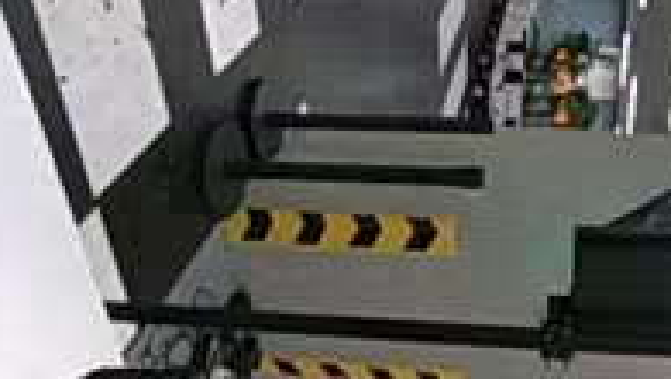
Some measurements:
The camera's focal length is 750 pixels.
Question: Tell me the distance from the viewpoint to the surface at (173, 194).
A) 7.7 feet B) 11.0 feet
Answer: A

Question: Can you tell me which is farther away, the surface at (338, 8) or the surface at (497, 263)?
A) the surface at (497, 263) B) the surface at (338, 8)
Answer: B

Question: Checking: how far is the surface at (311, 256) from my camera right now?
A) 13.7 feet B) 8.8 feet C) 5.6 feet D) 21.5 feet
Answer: B

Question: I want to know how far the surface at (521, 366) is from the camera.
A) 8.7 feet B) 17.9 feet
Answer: A

